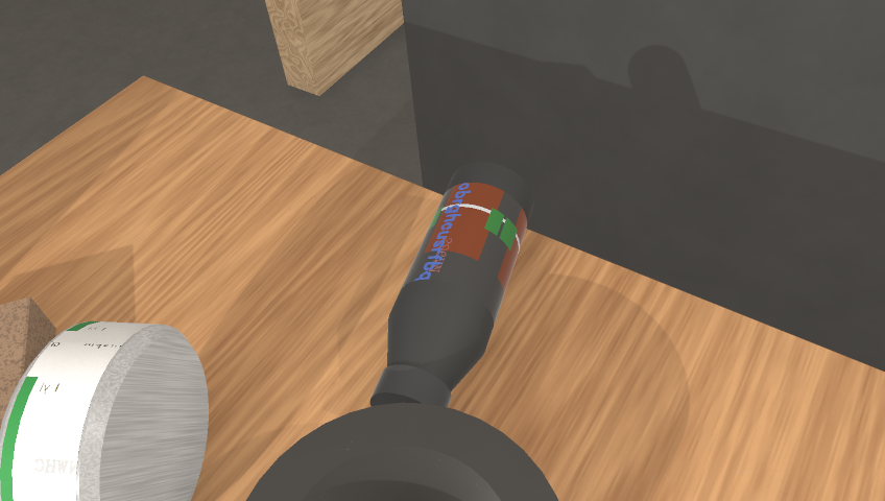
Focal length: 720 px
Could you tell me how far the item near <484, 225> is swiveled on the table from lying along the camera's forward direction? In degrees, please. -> 22
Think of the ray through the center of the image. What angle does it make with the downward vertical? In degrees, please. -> 41
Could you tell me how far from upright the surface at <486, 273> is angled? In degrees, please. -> 45
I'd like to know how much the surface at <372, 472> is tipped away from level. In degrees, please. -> 90
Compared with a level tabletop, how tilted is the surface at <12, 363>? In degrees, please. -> 0
